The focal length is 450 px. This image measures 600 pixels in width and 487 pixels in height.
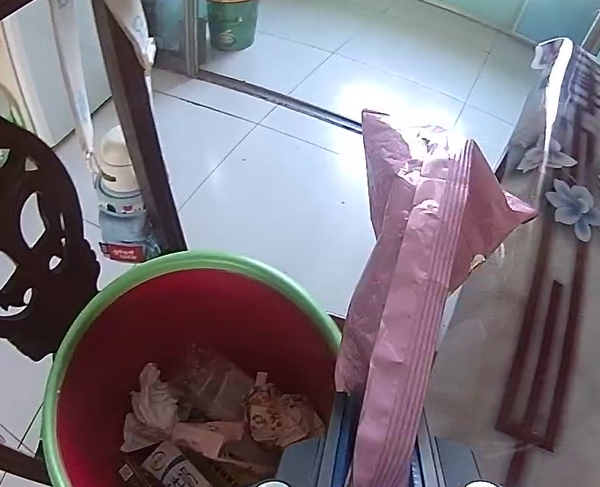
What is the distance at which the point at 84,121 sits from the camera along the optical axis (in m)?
0.465

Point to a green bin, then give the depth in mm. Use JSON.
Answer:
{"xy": [230, 9], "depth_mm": 1612}

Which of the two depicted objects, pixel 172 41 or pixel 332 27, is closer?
pixel 172 41

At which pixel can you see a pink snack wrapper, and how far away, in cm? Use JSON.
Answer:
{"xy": [421, 273], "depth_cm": 10.3}

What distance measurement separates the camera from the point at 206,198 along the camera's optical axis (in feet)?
4.205

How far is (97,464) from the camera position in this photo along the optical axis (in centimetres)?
33.3

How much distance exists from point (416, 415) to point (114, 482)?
1.212ft

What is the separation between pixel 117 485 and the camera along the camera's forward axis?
0.345 m

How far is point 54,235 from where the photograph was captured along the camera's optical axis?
1.271 ft

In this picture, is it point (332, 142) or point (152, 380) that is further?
point (332, 142)

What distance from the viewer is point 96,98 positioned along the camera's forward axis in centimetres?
148.7

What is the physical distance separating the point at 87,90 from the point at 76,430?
55.90 inches

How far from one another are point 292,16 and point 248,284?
79.09 inches

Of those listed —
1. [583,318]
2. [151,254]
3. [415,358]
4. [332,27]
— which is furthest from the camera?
[332,27]

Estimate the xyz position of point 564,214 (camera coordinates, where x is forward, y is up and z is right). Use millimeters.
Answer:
(321, 29, 211)

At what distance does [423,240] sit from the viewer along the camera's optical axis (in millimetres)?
108

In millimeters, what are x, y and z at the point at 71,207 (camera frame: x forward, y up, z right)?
(400, 40, -223)

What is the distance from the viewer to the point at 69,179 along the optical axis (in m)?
0.387

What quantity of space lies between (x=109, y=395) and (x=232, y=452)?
129 mm
